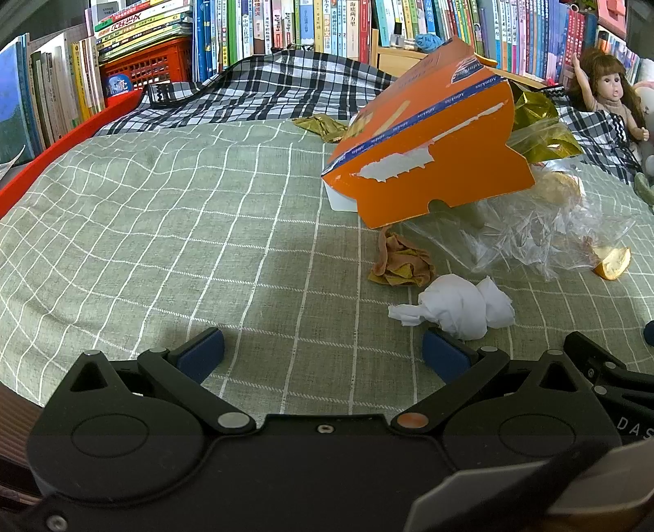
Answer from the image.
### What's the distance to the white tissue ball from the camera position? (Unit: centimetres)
13.7 centimetres

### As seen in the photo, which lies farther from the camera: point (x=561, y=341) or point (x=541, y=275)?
point (x=541, y=275)

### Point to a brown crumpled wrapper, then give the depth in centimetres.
(x=403, y=262), 17.8 centimetres

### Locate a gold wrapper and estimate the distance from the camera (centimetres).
(x=322, y=124), 30.2 centimetres

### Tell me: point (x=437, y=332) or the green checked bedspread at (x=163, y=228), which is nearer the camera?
point (x=437, y=332)

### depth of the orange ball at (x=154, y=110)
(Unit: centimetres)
not in this picture

